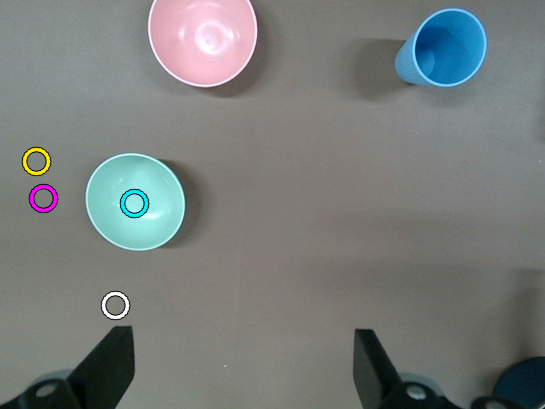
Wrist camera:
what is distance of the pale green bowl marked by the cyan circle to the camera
55.4 cm.

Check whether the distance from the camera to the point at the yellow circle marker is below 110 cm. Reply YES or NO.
YES.

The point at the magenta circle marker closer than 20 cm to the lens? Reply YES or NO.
NO.

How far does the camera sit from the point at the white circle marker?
59.8 cm.

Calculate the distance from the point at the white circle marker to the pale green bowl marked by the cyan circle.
17.7 cm.

